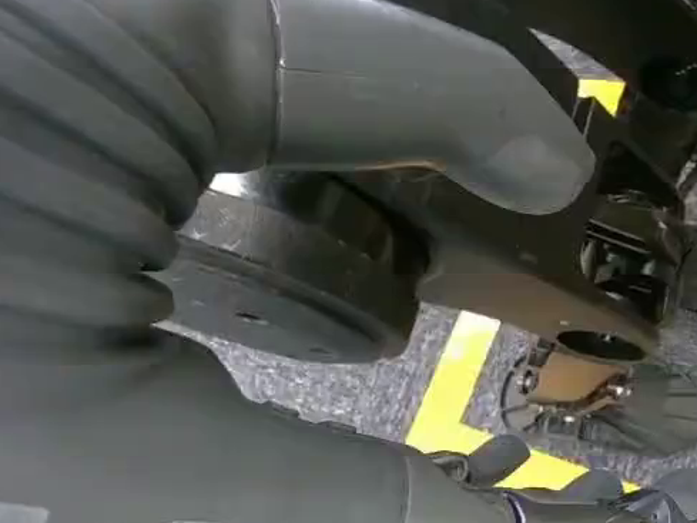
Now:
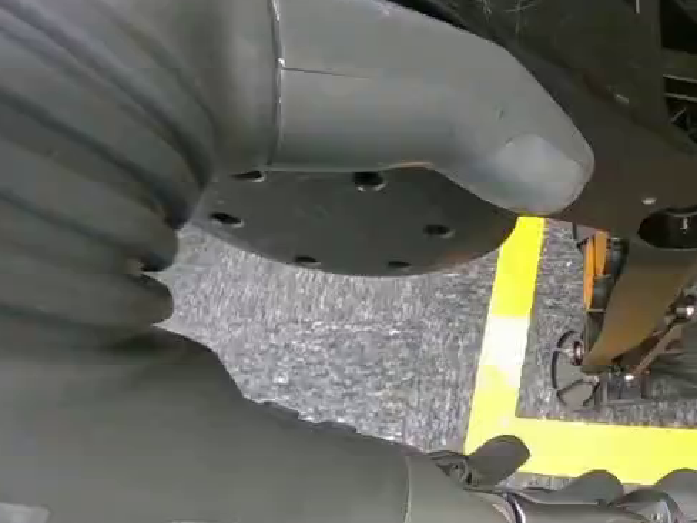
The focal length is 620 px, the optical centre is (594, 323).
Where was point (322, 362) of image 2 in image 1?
hidden
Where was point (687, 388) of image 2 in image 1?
[623, 440]
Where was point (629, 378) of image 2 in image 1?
[569, 419]
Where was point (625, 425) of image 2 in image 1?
[558, 458]
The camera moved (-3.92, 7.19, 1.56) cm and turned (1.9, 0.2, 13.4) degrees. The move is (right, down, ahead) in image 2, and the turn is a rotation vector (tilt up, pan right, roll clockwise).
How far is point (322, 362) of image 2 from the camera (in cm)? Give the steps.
Match in image 1: hidden, so can't triangulate
Depth ≈ 88.9 cm
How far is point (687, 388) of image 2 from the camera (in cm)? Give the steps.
Match in image 1: (623, 440)
Lens distortion: small
Without the rotation = (623, 440) rotated by (-1.9, -0.2, -13.4) degrees = (650, 451)
Parallax in y = 451 − 388 = 63 px
Pixels from centre = 451 − 323 = 128 px
Depth = (focal length × move down − pixels from centre × move ahead) / parallax = (620 × 7.19 − 128 × 1.56) / 63 = (4457.8 − 199.68) / 63 = 4258.12 / 63 = 67.6 cm
